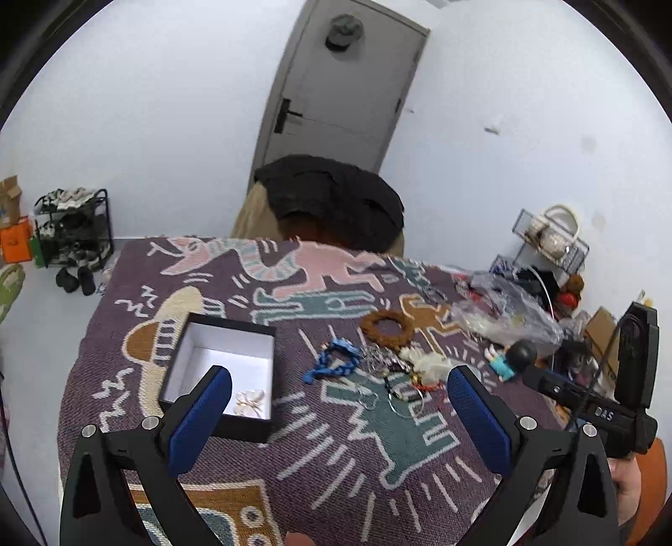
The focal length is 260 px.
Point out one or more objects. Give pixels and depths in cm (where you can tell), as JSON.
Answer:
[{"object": "table", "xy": [336, 496], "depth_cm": 19.6}, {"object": "black box", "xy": [223, 361]}, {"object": "butterfly brooch", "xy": [251, 402], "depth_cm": 24.7}]

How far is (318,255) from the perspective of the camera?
522 mm

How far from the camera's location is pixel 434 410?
31.6cm

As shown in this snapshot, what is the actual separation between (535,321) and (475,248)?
2.229 ft

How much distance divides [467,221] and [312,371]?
1089 mm

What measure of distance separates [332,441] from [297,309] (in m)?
0.214

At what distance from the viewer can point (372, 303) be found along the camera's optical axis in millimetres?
475

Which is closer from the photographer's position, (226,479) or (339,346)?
(226,479)

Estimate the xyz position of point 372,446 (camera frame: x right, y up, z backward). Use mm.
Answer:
(38, -174, -253)

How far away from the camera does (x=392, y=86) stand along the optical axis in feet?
4.362

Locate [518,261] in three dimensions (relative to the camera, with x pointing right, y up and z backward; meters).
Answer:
(0.707, 0.120, -0.836)

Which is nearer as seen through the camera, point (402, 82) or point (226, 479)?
point (226, 479)

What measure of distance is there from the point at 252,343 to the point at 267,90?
155.7 centimetres

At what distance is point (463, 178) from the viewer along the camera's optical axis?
107.3cm

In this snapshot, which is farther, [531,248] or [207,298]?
[531,248]

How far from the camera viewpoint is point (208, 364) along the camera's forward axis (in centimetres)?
27.1

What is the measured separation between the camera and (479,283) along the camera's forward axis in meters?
0.528

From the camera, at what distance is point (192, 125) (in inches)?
44.03
